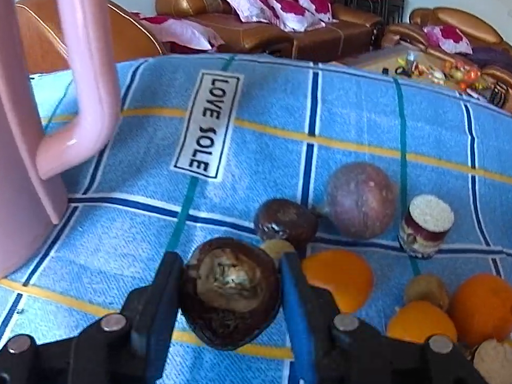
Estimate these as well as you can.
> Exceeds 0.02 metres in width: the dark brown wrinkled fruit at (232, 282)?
Yes.
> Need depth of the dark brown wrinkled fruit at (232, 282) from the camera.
0.103 metres.
